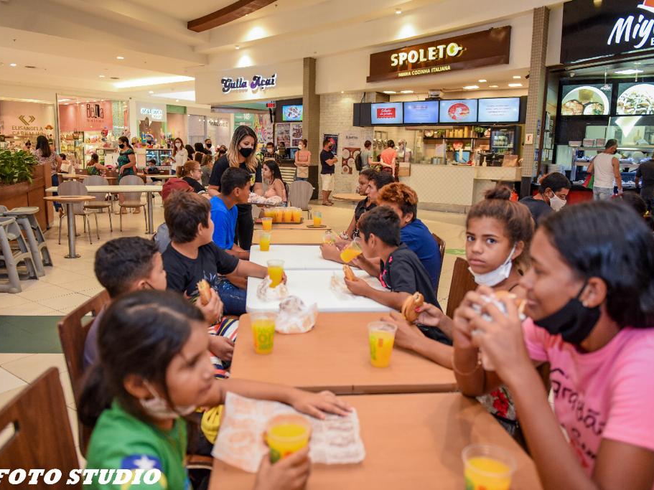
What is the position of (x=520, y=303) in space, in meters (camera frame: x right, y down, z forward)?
(0.48, 0.14, 1.20)

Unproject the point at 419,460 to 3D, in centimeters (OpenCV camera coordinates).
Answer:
(22, 50, 113)

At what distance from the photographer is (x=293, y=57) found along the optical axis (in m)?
12.7

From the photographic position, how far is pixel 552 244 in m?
1.04

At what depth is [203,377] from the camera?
1072 millimetres

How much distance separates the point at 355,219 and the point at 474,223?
273 cm

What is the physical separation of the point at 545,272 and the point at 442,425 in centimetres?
51

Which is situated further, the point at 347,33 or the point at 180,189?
the point at 347,33

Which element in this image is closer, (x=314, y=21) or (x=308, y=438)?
(x=308, y=438)

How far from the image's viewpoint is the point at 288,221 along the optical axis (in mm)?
4964

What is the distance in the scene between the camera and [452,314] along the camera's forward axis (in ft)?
8.85

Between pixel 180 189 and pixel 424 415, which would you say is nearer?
pixel 424 415

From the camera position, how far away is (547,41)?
8.11 meters

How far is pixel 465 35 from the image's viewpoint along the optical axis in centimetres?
924

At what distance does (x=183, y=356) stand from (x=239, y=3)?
10.6 metres

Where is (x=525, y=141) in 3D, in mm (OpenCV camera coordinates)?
(3433, -1793, 8459)

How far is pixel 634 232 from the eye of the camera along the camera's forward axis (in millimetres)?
980

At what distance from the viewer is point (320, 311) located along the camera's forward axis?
219cm

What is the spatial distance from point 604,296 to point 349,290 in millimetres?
1495

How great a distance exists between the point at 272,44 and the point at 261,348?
12965 mm

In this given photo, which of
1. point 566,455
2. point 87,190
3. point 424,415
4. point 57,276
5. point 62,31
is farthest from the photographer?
point 62,31

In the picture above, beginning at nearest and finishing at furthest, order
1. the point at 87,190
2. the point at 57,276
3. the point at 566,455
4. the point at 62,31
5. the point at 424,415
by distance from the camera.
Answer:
the point at 566,455, the point at 424,415, the point at 57,276, the point at 87,190, the point at 62,31

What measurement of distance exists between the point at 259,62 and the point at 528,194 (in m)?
8.73
